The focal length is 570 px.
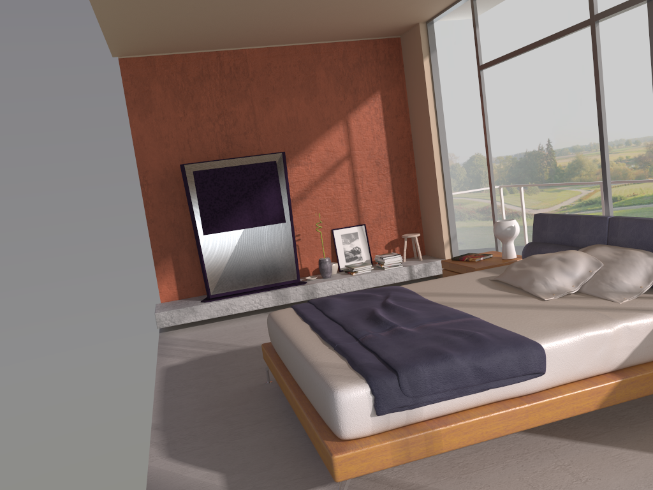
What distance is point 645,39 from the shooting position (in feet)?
66.1

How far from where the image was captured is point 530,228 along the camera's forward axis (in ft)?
74.7

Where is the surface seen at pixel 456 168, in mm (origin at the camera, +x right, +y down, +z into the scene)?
(5431, -3173, 23550)

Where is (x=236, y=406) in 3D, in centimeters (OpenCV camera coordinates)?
(-63, 113, 396)

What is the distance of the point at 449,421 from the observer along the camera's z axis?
2.61 meters

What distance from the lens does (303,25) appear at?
6.21 m

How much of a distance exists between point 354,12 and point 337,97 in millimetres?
1344

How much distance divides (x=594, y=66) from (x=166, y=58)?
4.59 m

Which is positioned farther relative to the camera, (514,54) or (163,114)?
(163,114)

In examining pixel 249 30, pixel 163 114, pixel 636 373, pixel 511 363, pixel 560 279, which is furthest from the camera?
pixel 163 114

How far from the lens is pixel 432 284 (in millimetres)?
4340

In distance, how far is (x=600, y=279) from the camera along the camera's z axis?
343 cm

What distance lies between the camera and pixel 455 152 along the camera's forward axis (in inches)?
923

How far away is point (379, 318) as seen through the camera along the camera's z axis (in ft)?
10.9

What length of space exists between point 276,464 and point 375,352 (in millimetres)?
856

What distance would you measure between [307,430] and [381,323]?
73cm

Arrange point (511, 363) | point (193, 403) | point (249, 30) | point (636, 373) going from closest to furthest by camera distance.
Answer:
1. point (511, 363)
2. point (636, 373)
3. point (193, 403)
4. point (249, 30)

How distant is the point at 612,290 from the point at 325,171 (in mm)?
4403

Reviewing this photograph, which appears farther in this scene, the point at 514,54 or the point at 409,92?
the point at 409,92

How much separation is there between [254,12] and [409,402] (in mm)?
4322

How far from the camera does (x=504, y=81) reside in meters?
22.2

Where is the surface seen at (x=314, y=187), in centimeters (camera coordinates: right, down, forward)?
(-15, -72, 718)

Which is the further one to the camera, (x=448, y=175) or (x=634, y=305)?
(x=448, y=175)
